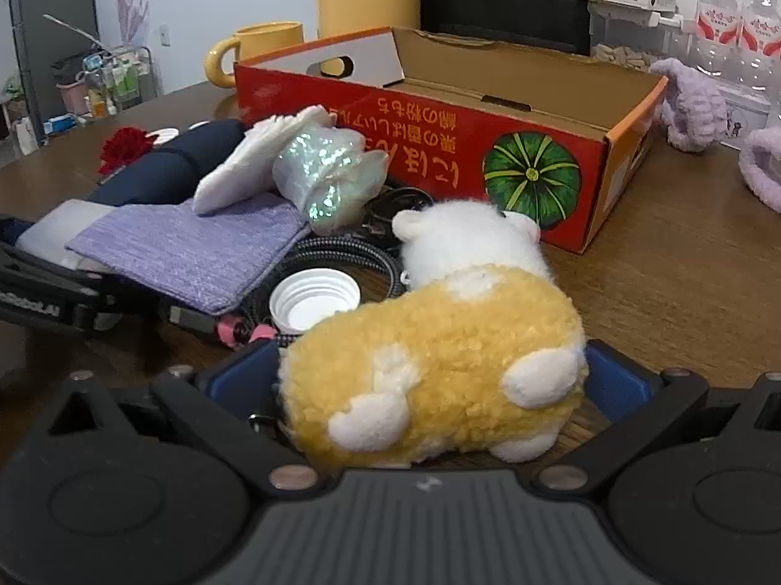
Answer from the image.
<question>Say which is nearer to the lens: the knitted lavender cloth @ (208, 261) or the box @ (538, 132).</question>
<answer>the knitted lavender cloth</answer>
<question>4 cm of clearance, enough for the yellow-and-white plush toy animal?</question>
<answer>no</answer>
